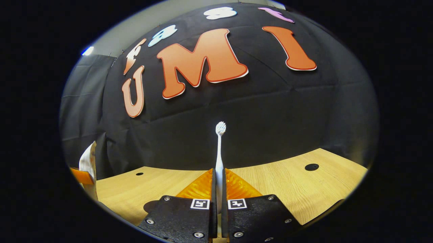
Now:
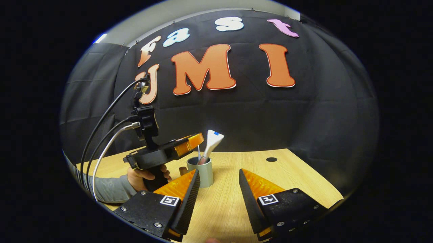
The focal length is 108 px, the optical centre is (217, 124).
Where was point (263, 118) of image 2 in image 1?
[293, 114]
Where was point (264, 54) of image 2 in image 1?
[271, 35]
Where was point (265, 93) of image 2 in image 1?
[289, 79]
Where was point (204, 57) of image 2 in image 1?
[197, 45]
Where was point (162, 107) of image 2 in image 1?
[154, 118]
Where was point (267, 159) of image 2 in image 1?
[306, 168]
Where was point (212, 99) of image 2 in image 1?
[218, 96]
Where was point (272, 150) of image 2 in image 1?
[304, 153]
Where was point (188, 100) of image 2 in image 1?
[184, 103]
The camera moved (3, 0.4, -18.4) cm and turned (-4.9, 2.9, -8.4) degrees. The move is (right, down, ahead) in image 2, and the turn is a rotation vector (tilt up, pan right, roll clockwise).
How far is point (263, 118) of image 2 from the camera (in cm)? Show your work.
Same point in image 1: (293, 114)
Lens distortion: too large to triangulate
Depth ≈ 52.6 cm
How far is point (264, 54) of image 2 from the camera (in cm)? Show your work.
Same point in image 1: (271, 35)
Lens distortion: too large to triangulate
Depth ≈ 40.8 cm
